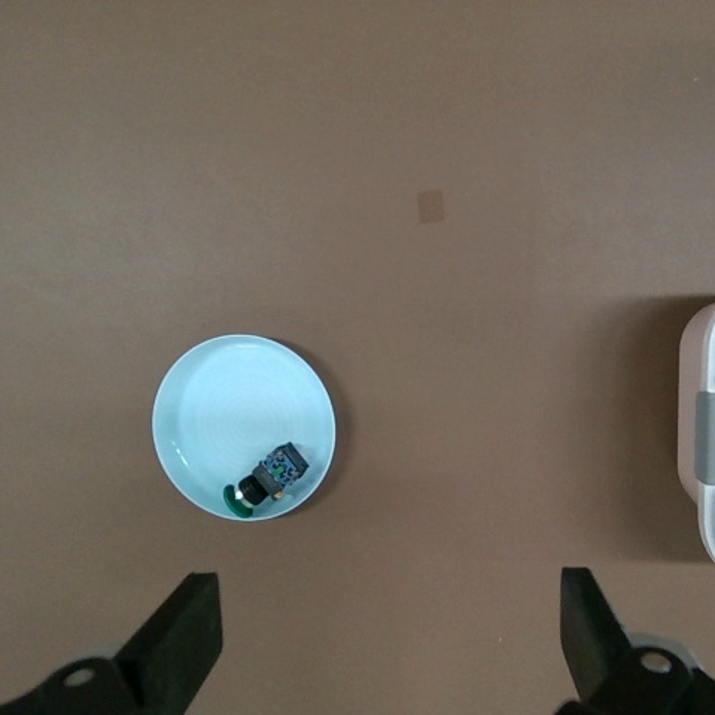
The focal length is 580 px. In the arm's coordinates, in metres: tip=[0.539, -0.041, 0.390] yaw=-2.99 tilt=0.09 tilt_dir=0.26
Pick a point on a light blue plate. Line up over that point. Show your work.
Light blue plate: at (239, 395)
Spot straight below the gripper: (456, 387)
Gap right in the picture: about -0.216 m
Gap up in the picture: about -0.006 m
Picture right, in the arm's axes = (cos(yaw), sin(yaw)) = (cos(-2.99), sin(-2.99)) = (-0.989, -0.151)
Picture up, in the arm's axes = (-sin(yaw), cos(yaw)) = (0.151, -0.989)
Move = gap right * picture right + gap up * picture up = -0.216 * (-0.989, -0.151) + (-0.006) * (0.151, -0.989) = (0.213, 0.039) m
Goal = tip + move = (0.539, -0.041) + (0.213, 0.039) = (0.752, -0.002) m
Distance to move = sqrt(0.213^2 + 0.039^2) = 0.217 m
Already lined up (within 0.02 m)? 0.217 >= 0.02, so no
